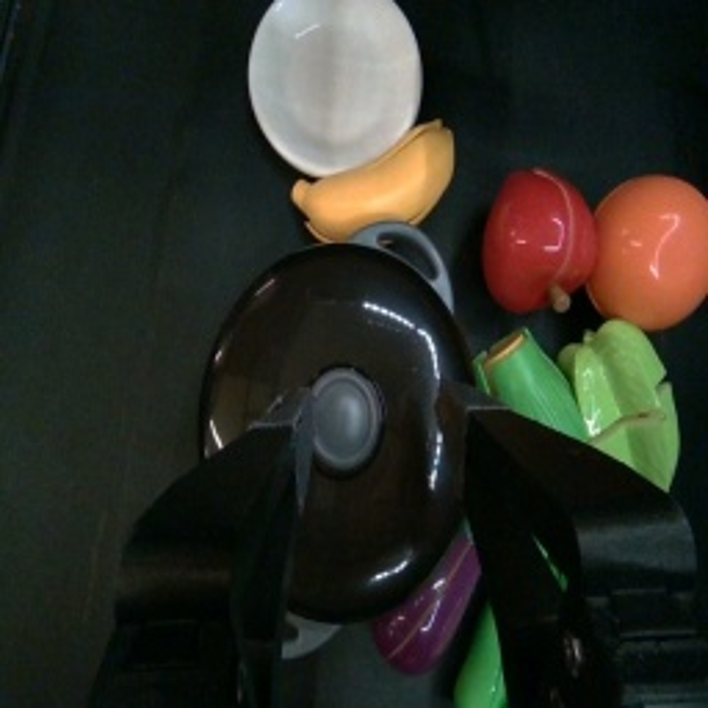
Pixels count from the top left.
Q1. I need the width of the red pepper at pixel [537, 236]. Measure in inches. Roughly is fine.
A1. about 2 in

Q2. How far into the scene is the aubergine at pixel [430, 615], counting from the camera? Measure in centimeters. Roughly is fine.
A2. about 19 cm

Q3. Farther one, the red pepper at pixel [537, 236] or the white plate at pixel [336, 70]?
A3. the white plate

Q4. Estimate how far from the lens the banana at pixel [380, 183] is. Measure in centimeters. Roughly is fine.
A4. about 22 cm

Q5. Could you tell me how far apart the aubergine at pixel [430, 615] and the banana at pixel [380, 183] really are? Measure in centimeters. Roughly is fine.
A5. about 15 cm

